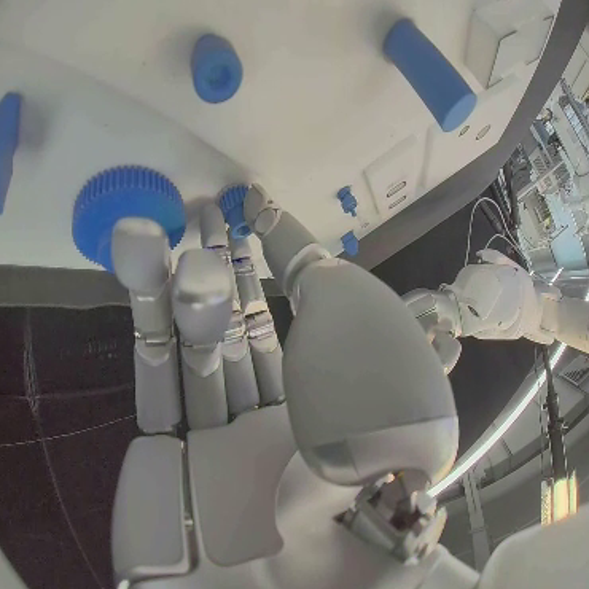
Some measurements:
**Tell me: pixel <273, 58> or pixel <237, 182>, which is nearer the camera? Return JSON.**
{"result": "pixel <273, 58>"}

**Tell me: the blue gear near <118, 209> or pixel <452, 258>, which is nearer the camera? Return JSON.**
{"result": "blue gear near <118, 209>"}

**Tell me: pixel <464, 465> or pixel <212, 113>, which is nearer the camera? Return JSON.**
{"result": "pixel <212, 113>"}

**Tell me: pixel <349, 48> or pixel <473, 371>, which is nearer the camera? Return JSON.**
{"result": "pixel <349, 48>"}

